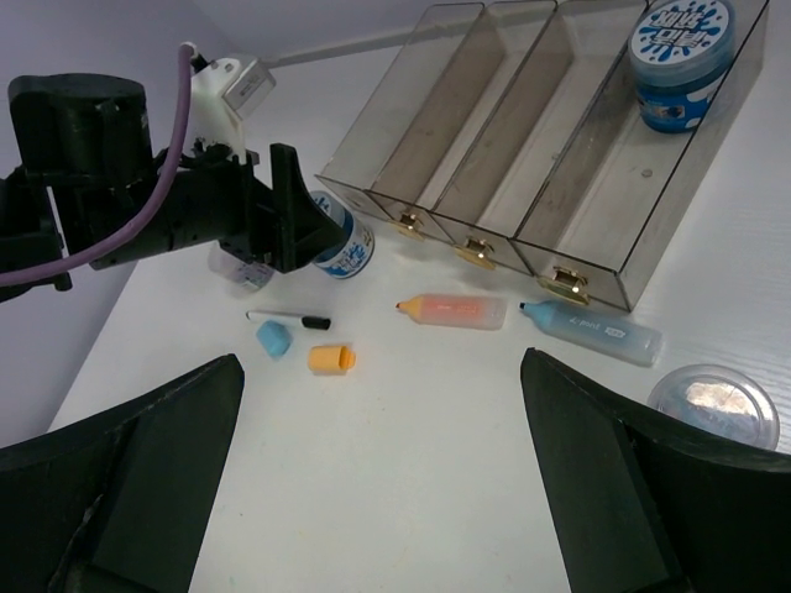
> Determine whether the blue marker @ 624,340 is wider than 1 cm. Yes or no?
Yes
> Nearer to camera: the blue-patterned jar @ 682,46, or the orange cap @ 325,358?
blue-patterned jar
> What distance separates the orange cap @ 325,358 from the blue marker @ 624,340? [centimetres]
25.7
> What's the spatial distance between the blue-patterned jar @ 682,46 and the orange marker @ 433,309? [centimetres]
25.8
